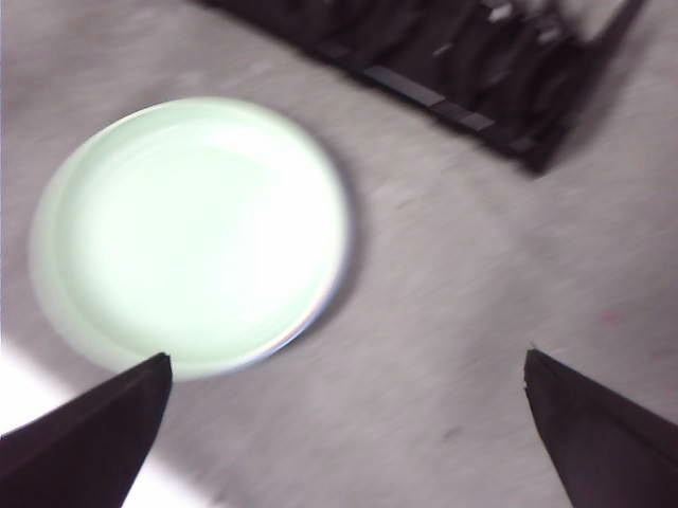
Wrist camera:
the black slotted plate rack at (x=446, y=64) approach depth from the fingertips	29.6 centimetres
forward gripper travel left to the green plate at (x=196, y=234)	23.8 centimetres
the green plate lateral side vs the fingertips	Left
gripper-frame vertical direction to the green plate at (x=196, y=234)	Down
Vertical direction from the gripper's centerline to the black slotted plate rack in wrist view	Up
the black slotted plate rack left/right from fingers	7.7 centimetres right
